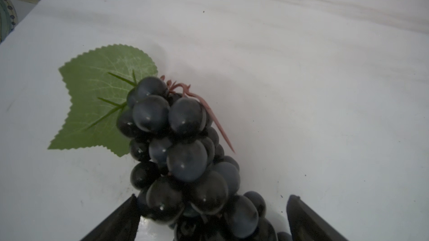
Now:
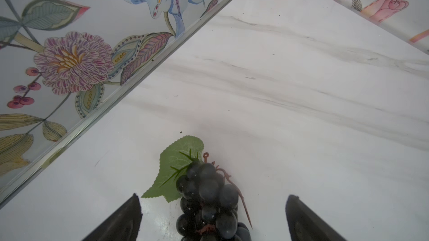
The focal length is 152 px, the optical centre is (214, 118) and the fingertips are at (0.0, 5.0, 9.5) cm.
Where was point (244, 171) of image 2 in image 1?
[226, 91]
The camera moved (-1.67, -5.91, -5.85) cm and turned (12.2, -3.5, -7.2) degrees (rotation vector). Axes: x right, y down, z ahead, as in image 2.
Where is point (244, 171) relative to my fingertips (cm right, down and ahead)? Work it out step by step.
Same point in image 1: (226, 91)
Lens distortion: small, but non-square pixels can throw off triangulation
Depth by eye ≈ 19.7 cm
Right of the camera ≈ 4.0 cm
Down from the camera ≈ 6.4 cm
Offset = (right, down, depth) - fingertips = (4.0, 6.4, 19.7) - (0.0, 5.0, 9.5) = (4.0, 1.4, 10.2) cm
Between the fingers? no
